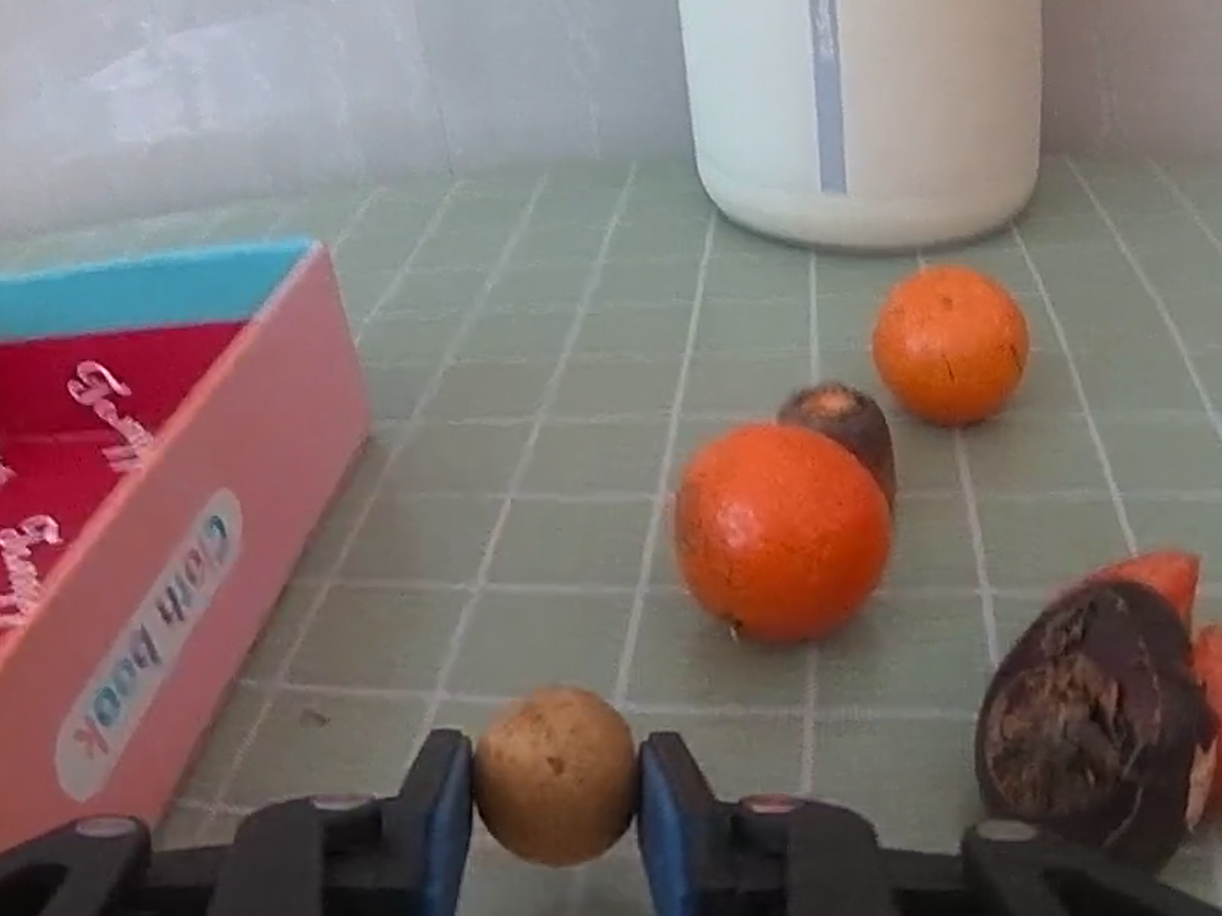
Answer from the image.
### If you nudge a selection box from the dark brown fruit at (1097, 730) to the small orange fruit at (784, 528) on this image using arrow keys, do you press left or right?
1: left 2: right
1

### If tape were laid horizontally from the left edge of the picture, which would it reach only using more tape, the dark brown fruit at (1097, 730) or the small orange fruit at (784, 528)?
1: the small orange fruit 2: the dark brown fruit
2

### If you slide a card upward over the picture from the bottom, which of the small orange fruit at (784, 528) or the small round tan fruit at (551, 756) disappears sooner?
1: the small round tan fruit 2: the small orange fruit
1

